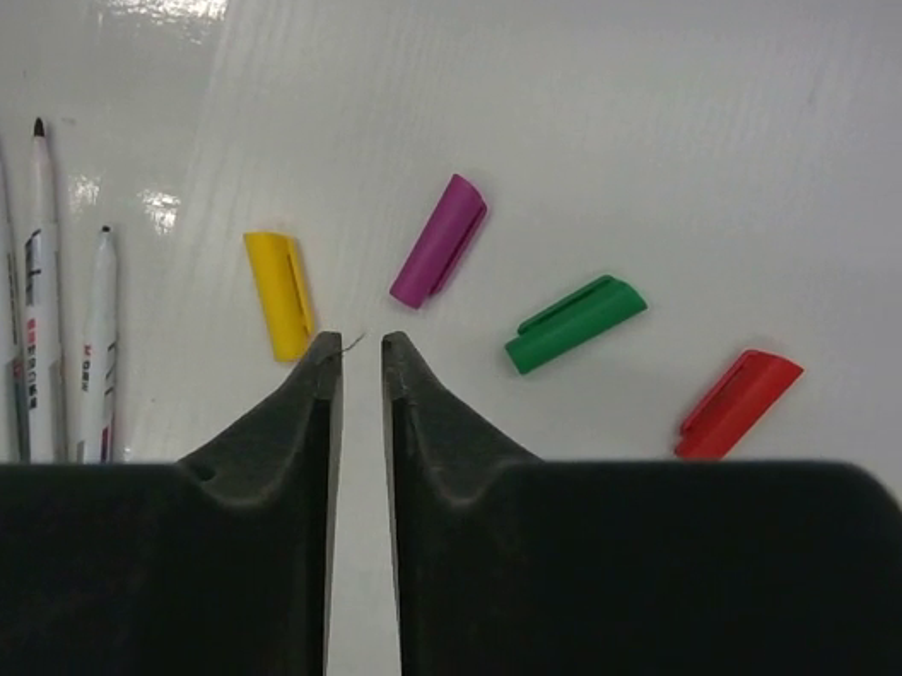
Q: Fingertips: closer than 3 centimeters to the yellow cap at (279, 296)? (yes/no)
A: No
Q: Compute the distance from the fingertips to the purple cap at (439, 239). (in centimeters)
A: 6.4
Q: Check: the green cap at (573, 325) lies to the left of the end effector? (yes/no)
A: No
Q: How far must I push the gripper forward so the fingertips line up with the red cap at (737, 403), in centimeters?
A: 0.9
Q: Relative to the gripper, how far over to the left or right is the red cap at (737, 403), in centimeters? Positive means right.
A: +10.7
